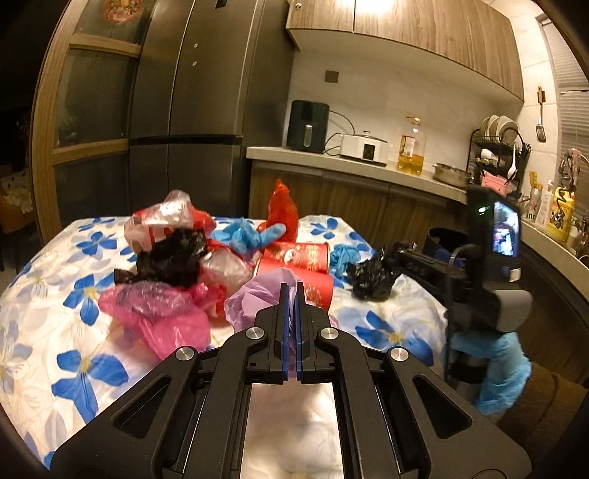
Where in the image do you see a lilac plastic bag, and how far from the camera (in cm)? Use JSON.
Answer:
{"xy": [250, 300], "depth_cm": 12.9}

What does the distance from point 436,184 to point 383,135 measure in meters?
0.630

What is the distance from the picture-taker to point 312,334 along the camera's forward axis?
0.083m

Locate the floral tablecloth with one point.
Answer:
[85,235]

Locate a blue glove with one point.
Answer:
(504, 368)

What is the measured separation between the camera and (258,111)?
934mm

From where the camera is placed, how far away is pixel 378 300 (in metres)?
0.296

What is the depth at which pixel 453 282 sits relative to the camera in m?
0.141

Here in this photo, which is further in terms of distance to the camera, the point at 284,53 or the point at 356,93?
the point at 356,93

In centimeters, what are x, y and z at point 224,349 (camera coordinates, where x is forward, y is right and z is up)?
(6.8, -2.4, -4.0)

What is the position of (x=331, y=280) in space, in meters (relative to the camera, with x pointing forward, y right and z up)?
(0.235, 0.042, -0.049)

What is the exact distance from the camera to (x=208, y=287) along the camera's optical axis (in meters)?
0.202

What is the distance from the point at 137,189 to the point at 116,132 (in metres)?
0.400

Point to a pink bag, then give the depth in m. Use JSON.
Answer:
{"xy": [158, 313], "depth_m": 0.135}

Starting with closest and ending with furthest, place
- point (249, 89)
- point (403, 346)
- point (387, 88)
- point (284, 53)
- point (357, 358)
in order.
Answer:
point (357, 358), point (403, 346), point (249, 89), point (284, 53), point (387, 88)

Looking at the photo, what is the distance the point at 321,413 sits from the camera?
147 mm

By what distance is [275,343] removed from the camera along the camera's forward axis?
0.078 meters

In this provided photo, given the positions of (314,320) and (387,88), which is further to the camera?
(387,88)

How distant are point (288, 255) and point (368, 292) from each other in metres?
0.124

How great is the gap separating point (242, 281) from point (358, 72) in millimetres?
1516

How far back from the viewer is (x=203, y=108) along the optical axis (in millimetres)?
776
